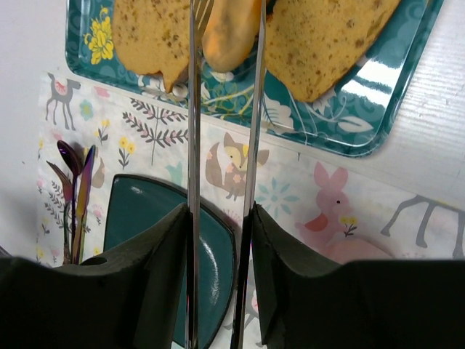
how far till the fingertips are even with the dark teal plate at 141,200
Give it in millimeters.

102 mm.

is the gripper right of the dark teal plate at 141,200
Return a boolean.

True

